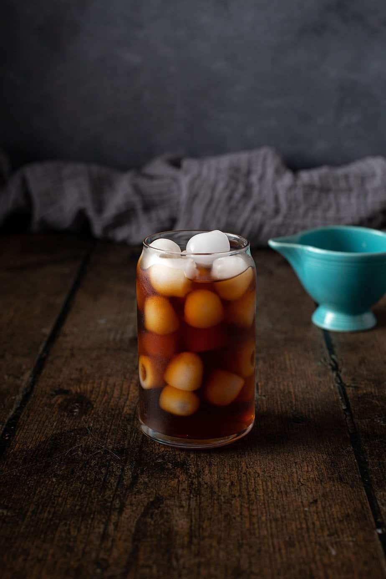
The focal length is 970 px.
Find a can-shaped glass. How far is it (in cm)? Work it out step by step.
Pixel: (195, 341)
Edge pixels: (194, 230), (197, 448)
Size in pixels = sqrt((197 - 194)^2 + (448 - 230)^2) = 218 px
Actual size ≈ 13.8 cm
Distance from the camera = focal length * actual size / size in pixels = 970 * 13.8 / 218 = 61.4 cm
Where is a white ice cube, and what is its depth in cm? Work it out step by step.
Pixel: (208, 246)
Edge pixels: (187, 253), (227, 238)
Size in pixels = sqrt((227 - 187)^2 + (253 - 238)^2) = 43 px
Actual size ≈ 2.7 cm
Distance from the camera = focal length * actual size / size in pixels = 970 * 2.7 / 43 = 60.9 cm
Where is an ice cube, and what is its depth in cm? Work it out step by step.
Pixel: (169, 277)
Edge pixels: (153, 263), (187, 292)
Size in pixels = sqrt((187 - 153)^2 + (292 - 263)^2) = 45 px
Actual size ≈ 2.8 cm
Distance from the camera = focal length * actual size / size in pixels = 970 * 2.8 / 45 = 60.4 cm
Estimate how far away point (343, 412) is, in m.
0.681
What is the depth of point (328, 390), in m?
0.714
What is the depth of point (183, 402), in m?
0.616
